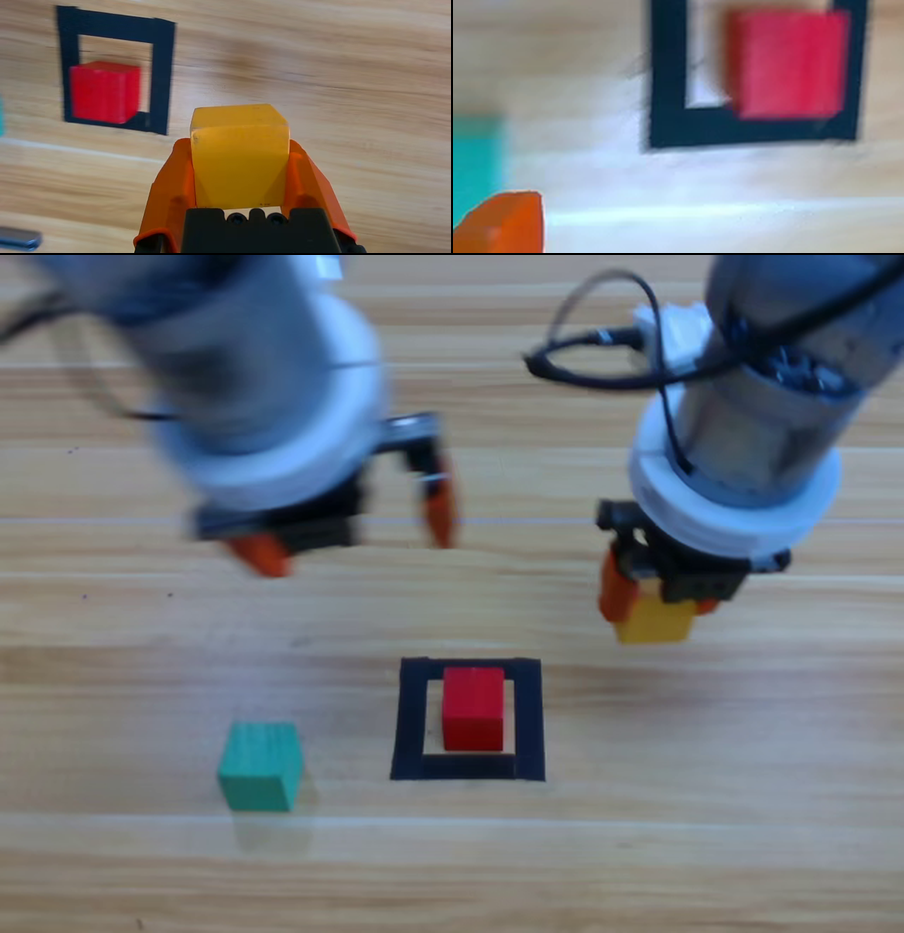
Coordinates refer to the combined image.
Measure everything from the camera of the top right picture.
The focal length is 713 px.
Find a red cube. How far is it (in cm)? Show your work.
Position in the image: (787, 62)
Edges: (786, 8), (786, 118)
Span in pixels = 118 − 8 = 110 px
Actual span ≈ 4.3 cm
Distance = focal length × actual span ÷ span in pixels = 713 × 4.3 ÷ 110 = 27.9 cm
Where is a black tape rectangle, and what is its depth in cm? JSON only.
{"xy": [668, 33], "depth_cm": 30.5}
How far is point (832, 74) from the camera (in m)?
0.284
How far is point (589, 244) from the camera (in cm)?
32.4
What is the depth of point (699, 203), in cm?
32.8
